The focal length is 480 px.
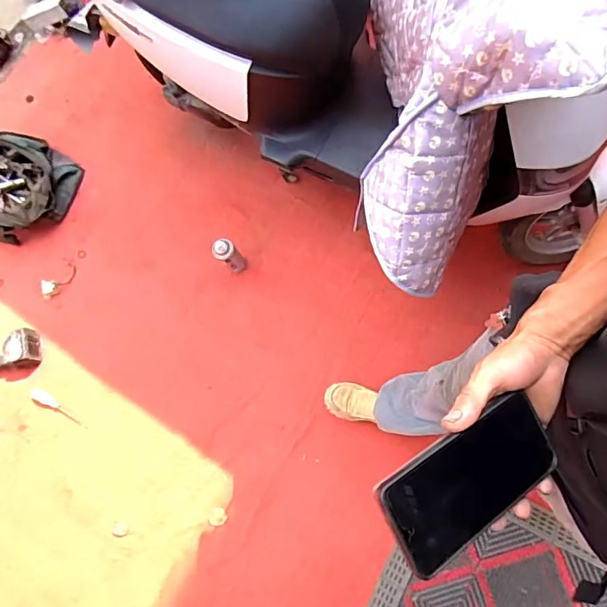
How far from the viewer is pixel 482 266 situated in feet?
4.71

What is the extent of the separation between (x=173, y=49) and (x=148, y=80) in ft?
2.75

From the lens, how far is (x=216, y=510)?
151.4 cm

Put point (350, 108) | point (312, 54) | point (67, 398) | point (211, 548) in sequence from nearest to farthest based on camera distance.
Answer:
point (312, 54) < point (350, 108) < point (211, 548) < point (67, 398)

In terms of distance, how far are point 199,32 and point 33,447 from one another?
1.35 meters

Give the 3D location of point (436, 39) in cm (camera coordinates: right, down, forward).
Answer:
(18.0, -35.5, 62.5)

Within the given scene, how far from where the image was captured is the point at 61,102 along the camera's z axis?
83.68 inches

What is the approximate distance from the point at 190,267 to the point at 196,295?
11.7cm

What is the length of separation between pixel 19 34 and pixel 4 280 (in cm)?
118.7

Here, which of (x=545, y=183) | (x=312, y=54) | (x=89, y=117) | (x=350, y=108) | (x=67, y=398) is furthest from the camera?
(x=89, y=117)

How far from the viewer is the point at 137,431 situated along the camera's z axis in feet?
5.32

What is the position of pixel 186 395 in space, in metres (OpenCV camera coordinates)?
(-0.365, 0.293, 1.603)

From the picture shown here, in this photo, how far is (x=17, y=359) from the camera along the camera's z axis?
167.3 cm

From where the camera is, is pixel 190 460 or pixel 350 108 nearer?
pixel 350 108

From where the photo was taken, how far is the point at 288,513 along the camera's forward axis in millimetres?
1500

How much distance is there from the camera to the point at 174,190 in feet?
5.97

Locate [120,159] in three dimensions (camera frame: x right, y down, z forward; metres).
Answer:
(-0.666, -0.537, 1.870)

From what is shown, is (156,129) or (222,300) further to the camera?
(156,129)

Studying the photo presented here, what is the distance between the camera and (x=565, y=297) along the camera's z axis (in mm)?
424

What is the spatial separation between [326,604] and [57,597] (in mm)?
774

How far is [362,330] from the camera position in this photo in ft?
5.08

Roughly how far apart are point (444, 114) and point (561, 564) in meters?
1.29

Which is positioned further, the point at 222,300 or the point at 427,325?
the point at 222,300
